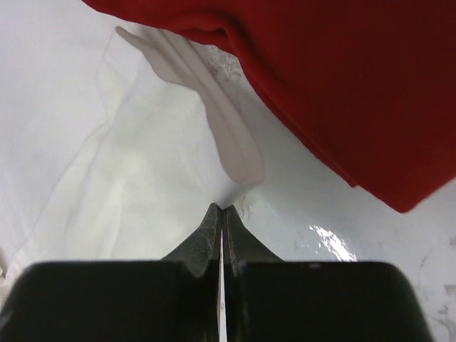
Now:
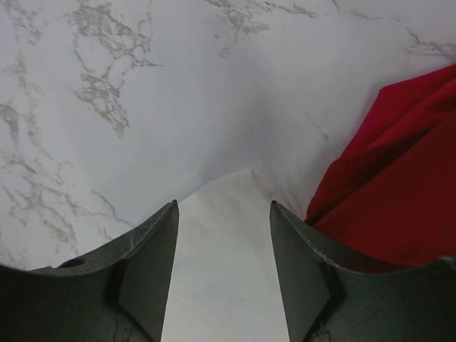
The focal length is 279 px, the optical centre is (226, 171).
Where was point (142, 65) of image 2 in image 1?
out of view
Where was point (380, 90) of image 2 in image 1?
out of view
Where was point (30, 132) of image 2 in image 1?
out of view
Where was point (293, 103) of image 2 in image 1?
out of view
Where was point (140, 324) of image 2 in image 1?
on the gripper
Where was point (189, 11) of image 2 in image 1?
out of view
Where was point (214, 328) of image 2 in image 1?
[104, 127]
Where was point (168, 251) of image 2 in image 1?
on the gripper
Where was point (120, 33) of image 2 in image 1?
out of view
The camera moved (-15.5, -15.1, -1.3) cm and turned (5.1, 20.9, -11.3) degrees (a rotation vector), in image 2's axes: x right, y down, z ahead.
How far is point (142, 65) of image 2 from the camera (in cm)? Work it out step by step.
Match in image 1: out of view, so can't triangulate
Depth by eye ~ 18.7 cm
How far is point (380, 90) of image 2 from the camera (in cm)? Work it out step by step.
Match in image 1: out of view, so can't triangulate
Depth by eye ~ 15.4 cm
